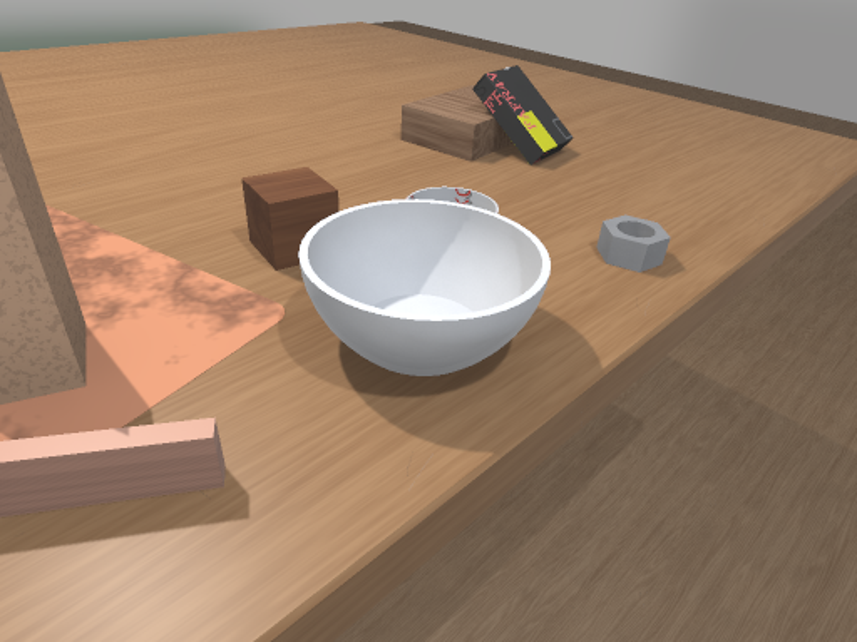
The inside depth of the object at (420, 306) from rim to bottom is 40 mm.
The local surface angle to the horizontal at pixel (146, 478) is 90 deg.
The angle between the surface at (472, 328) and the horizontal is 84 deg.
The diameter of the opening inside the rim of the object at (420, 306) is 94 mm.
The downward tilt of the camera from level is 35 deg.
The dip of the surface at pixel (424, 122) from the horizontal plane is 90 deg.
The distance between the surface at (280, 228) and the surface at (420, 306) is 81 mm.
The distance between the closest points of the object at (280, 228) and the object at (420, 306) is 32 mm.
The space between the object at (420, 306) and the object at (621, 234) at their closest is 77 mm.
